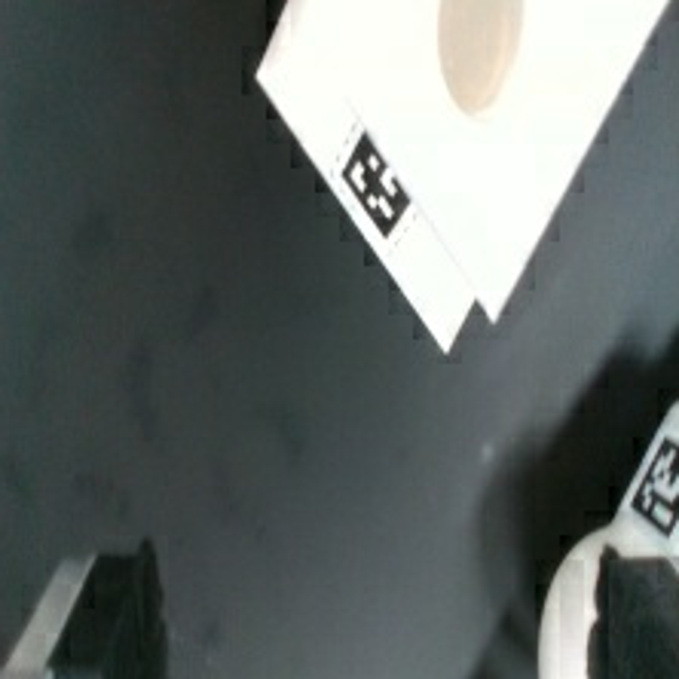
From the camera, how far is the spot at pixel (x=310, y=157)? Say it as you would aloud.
Seventeen centimetres
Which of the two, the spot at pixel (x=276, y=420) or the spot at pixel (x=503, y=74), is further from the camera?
The spot at pixel (x=276, y=420)
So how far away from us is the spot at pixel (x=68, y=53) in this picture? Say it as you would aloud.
Sixteen centimetres
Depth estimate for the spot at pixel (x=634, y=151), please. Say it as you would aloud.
Seventeen centimetres
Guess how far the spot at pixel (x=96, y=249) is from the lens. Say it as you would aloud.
Eighteen centimetres
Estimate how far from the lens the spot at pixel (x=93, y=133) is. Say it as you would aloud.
Seventeen centimetres
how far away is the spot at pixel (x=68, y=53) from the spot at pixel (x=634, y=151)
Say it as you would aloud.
Twenty centimetres
